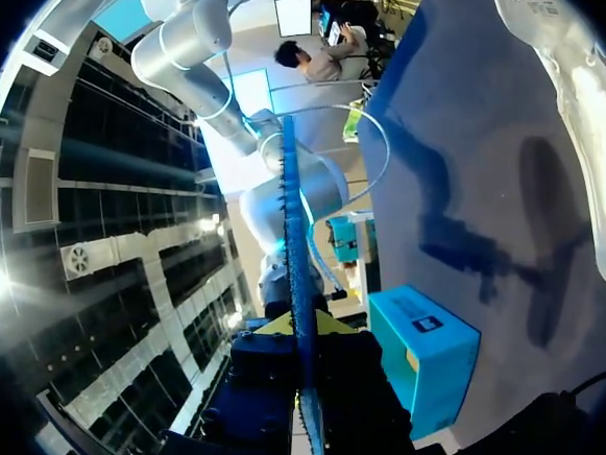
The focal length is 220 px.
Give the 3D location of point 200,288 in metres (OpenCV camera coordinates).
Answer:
(-2.607, 1.553, 5.048)

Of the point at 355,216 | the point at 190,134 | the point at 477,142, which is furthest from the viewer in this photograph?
the point at 190,134

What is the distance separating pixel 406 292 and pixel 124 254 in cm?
435.5

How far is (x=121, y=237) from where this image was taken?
3.01 metres

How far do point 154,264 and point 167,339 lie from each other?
64.62 inches

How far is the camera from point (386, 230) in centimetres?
79.1

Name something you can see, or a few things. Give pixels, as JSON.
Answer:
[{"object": "insole", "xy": [291, 274]}]

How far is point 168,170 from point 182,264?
7.222 ft

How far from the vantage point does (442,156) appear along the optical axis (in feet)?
1.18

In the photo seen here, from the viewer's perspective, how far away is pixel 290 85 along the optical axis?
6.040 feet

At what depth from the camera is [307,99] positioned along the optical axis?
6.187 feet

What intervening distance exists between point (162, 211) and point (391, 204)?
4.79 m

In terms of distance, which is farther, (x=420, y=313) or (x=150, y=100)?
(x=150, y=100)

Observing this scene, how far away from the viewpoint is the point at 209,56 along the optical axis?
268mm

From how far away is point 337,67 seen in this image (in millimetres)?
1346

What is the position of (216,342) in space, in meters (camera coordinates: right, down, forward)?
(-2.434, 3.225, 5.238)

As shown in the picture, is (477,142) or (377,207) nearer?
(477,142)

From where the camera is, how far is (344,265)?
5.764ft
